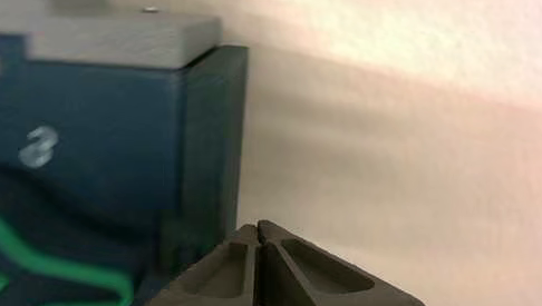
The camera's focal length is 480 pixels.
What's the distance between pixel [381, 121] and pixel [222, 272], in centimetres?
Approx. 12.3 centimetres

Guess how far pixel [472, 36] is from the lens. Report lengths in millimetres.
Approx. 191 millimetres

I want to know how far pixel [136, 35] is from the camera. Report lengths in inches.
Approx. 4.4 inches

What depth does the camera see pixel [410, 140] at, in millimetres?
Approx. 203 millimetres

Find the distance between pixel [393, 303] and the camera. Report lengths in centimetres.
Approx. 8.6 centimetres

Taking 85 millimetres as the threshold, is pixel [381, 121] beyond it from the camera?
Yes

